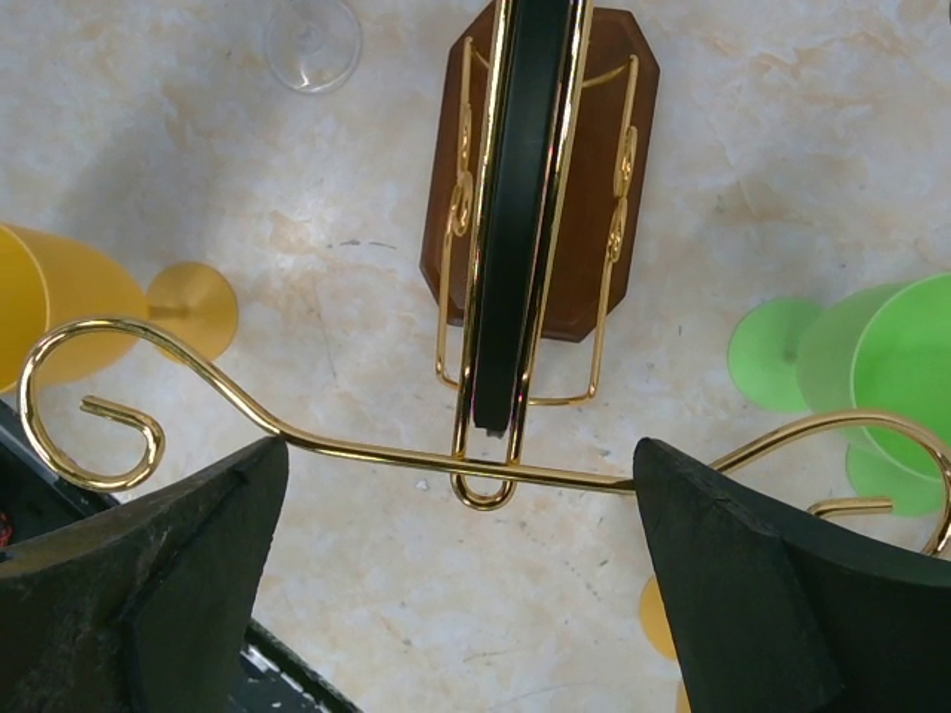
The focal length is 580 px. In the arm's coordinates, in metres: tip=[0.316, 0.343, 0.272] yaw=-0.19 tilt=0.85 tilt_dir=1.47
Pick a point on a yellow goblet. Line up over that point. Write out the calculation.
Yellow goblet: at (57, 281)
Where the gripper would land: (461, 439)
Error right in the picture ≈ -0.197 m
Error up in the picture ≈ 0.053 m
Picture right, in the arm's axes = (cos(yaw), sin(yaw)) = (cos(-0.19), sin(-0.19)) = (0.982, -0.189)
Picture up, in the arm's axes = (-sin(yaw), cos(yaw)) = (0.189, 0.982)
Move = error right · picture right + error up · picture up = -0.197 · (0.982, -0.189) + 0.053 · (0.189, 0.982) = (-0.183, 0.089) m
Target = tip + move = (0.316, 0.343) + (-0.183, 0.089) = (0.133, 0.432) m
Distance to move = √((-0.183)² + 0.089²) = 0.203 m
Lined up before the move (within 0.02 m)? 0.203 ≥ 0.02, so no
